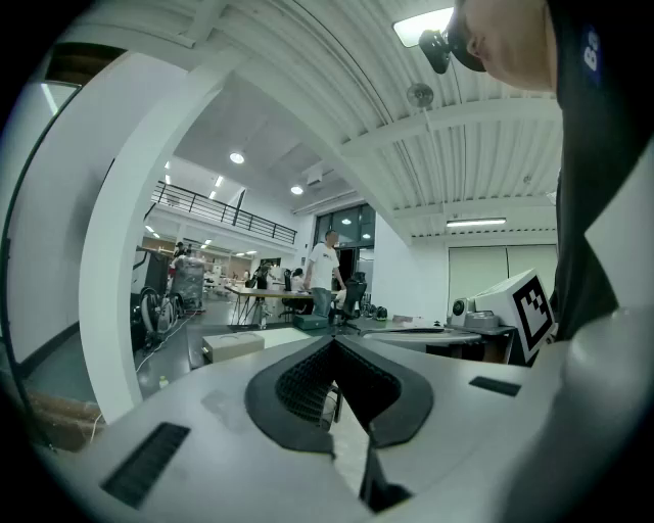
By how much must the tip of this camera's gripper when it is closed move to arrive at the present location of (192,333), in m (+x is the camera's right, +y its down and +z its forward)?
(-0.722, 0.322, 0.498)

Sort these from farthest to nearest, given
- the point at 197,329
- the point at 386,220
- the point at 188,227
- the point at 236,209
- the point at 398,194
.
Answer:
the point at 236,209 > the point at 188,227 > the point at 386,220 > the point at 398,194 > the point at 197,329

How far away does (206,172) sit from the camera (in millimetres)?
5364

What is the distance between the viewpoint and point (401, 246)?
16.117ft

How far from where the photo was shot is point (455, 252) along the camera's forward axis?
3.915 m

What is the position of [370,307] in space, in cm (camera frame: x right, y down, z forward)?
(135.1, 153.4, 490.6)

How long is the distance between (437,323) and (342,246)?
15.236 ft

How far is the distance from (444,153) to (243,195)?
772.8 cm

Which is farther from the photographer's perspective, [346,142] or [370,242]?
[370,242]

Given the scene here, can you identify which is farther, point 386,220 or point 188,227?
point 188,227

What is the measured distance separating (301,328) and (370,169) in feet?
7.406

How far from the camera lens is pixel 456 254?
3893mm

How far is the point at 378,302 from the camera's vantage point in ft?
16.610

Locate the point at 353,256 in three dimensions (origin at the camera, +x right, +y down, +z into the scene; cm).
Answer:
(98.5, -20.0, 640.9)

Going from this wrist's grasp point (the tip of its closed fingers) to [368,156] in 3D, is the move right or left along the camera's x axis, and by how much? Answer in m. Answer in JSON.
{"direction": "right", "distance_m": 0.519}

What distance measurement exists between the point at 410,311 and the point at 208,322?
5.127 meters

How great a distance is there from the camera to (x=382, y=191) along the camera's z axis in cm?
253.5

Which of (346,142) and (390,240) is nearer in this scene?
(346,142)

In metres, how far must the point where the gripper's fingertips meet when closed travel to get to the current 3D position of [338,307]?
2.965

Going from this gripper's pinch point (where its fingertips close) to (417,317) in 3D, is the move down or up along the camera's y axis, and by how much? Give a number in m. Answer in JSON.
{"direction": "down", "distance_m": 1.650}

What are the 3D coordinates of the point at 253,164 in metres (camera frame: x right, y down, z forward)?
(-3.429, -4.404, 5.952)

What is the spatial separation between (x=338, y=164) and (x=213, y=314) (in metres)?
3.558

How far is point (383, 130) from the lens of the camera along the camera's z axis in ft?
4.348

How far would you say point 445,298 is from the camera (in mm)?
3850

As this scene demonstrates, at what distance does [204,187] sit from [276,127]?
461.7 centimetres

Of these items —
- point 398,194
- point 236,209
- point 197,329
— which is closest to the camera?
point 197,329

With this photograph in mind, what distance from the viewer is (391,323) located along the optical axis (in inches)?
165.58
